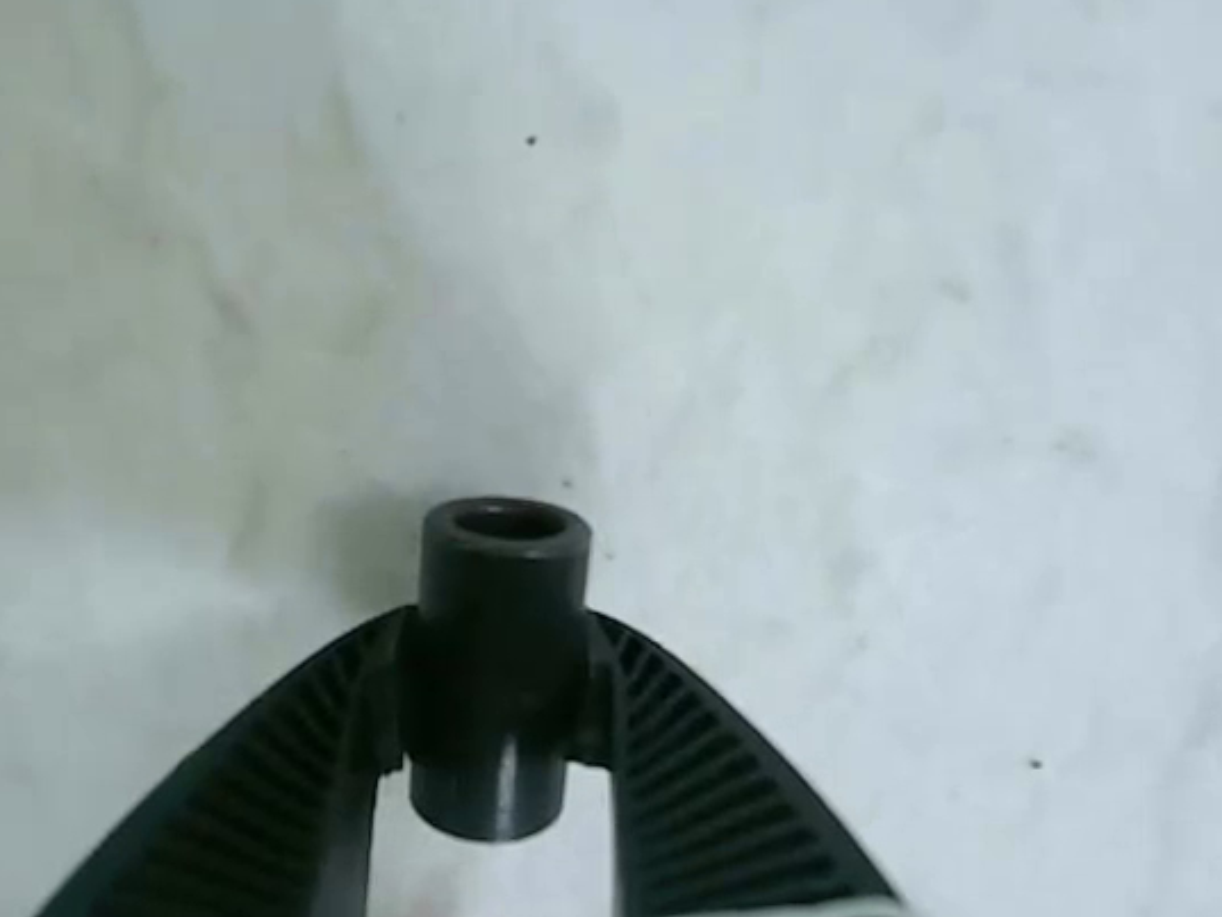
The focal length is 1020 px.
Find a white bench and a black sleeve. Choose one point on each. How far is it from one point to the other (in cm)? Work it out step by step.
White bench: at (870, 292), depth ≈ 12.0 cm
Black sleeve: at (501, 567), depth ≈ 10.7 cm
Offset in the image plane ≈ 5.3 cm
Depth offset = 12.0 - 10.7 = 1.3 cm
Total distance = sqrt(offset in the image plane^2 + depth offset^2) = sqrt(5.3^2 + 1.3^2) = 5.5 cm
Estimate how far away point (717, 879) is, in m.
0.086
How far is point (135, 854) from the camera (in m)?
0.090
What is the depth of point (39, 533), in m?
0.129
